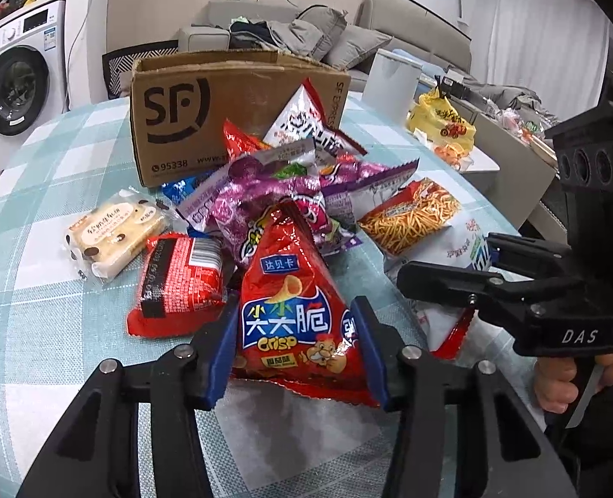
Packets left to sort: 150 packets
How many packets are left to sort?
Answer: 150 packets
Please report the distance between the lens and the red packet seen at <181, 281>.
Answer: I'd estimate 15.7 cm.
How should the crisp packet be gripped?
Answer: Gently, to avoid crushing the contents.
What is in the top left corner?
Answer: It is a white front-loading washing machine.
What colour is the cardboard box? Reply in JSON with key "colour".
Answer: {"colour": "brown"}
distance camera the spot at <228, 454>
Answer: The camera is 12.1 cm from the spot at <228, 454>.
